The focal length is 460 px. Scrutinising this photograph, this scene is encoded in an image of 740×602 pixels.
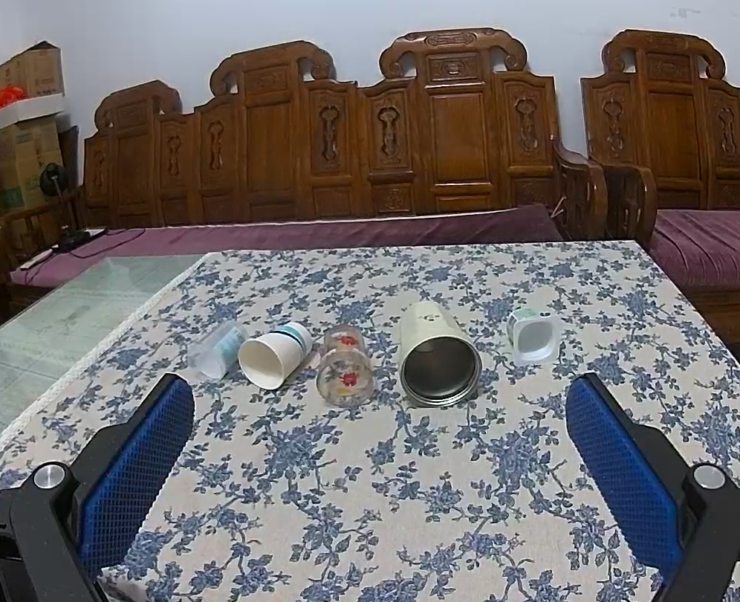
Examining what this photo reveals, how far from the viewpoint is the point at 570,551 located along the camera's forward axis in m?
0.31

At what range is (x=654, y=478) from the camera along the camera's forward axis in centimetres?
7.1

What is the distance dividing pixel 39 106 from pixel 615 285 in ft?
7.86

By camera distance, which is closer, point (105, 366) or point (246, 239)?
point (105, 366)

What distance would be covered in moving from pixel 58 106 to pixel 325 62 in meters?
1.45

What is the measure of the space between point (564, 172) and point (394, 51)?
29.12 inches

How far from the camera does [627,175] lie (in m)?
0.96

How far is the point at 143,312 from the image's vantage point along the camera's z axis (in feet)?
2.63

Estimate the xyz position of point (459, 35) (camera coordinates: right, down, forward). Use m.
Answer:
(0.312, -0.919, 1.381)

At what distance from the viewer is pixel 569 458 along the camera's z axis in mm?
404

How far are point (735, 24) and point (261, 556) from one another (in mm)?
2067

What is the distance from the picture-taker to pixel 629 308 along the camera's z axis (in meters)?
0.63

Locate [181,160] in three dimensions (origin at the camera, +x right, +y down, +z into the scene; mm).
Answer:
(-803, -578, 1755)

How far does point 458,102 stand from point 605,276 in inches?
38.36

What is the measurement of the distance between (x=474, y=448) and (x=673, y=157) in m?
1.45

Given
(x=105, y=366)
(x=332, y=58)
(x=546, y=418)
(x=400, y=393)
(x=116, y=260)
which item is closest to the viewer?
(x=546, y=418)

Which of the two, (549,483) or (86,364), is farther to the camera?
(86,364)

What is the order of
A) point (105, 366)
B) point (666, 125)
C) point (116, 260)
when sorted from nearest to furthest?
point (105, 366), point (116, 260), point (666, 125)

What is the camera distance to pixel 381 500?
39.8 centimetres

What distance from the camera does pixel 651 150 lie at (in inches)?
52.25

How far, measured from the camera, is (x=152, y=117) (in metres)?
1.74

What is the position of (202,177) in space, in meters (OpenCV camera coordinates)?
(-0.695, -0.493, 1.749)

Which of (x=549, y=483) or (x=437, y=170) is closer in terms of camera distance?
(x=549, y=483)
